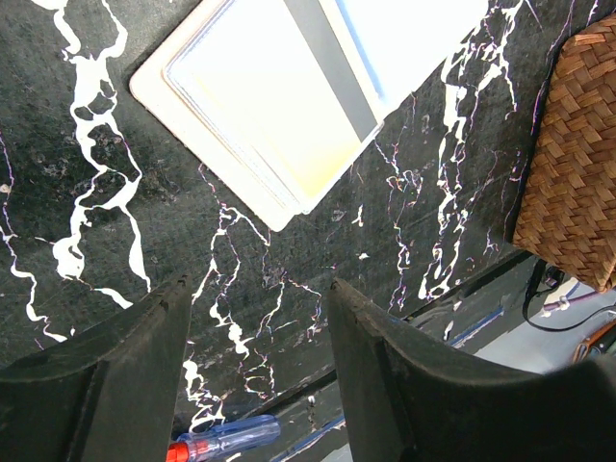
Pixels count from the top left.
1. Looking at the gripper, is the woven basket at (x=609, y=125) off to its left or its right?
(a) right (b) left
a
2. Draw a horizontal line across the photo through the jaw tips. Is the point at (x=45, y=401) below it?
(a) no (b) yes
b
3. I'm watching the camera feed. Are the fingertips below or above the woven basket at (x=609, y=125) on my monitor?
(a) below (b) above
a
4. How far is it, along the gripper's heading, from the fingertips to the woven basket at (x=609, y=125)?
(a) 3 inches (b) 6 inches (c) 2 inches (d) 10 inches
b
